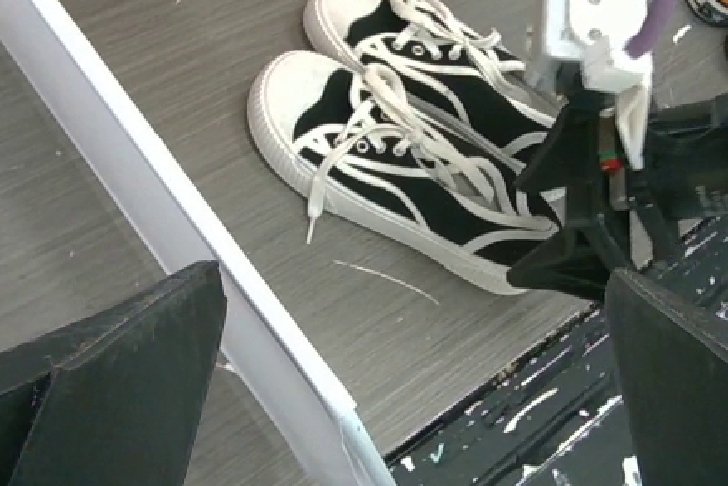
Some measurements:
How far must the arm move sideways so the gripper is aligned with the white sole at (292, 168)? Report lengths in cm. 8.8cm left
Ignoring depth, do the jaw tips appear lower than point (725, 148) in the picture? yes
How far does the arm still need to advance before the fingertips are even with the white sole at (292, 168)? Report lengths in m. 0.219m
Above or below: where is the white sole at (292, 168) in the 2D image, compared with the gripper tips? above
